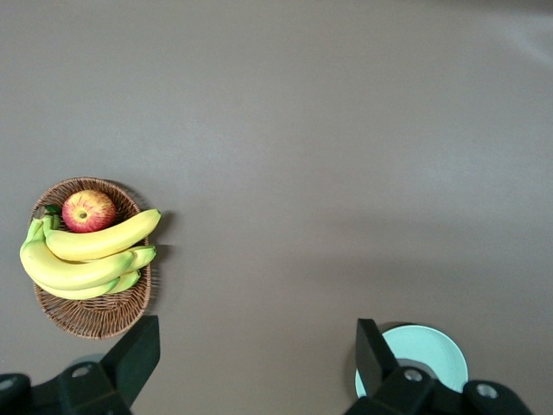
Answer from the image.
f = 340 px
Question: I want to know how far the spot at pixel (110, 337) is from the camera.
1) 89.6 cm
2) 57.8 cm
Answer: 2) 57.8 cm

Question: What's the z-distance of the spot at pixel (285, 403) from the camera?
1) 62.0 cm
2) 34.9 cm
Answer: 1) 62.0 cm

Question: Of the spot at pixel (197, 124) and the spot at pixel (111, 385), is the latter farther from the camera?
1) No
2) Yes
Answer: 1) No

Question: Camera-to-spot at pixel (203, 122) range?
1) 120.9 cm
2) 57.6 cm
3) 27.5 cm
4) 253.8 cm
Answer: 2) 57.6 cm

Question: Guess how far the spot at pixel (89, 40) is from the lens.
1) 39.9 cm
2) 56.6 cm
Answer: 2) 56.6 cm

